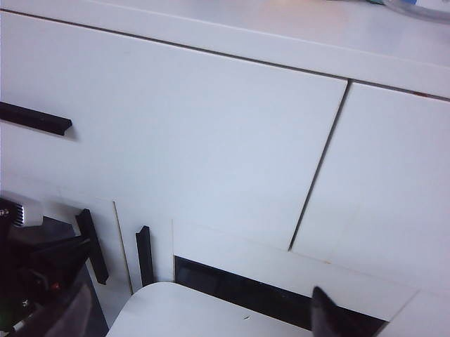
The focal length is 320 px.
Operator: State the distance between the gripper fingertips and the drawer handle at pixel (15, 114). Measure in millimeters.
Robot: 285
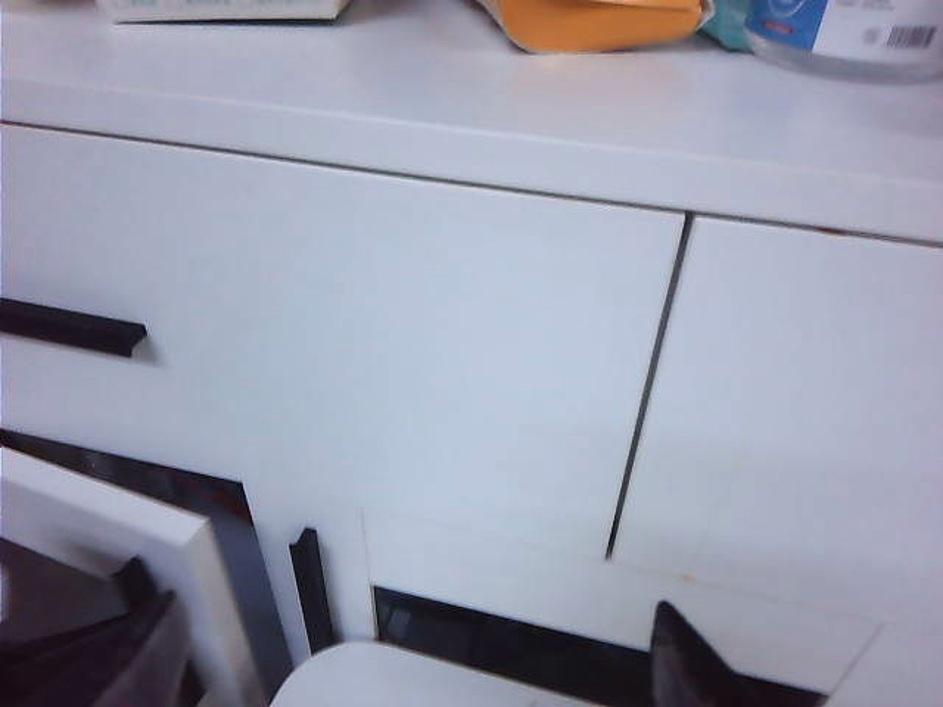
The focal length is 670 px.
Operator: State the distance between the gripper fingertips and the orange bag at pixel (538, 25). Measure in millimeters.
Robot: 250
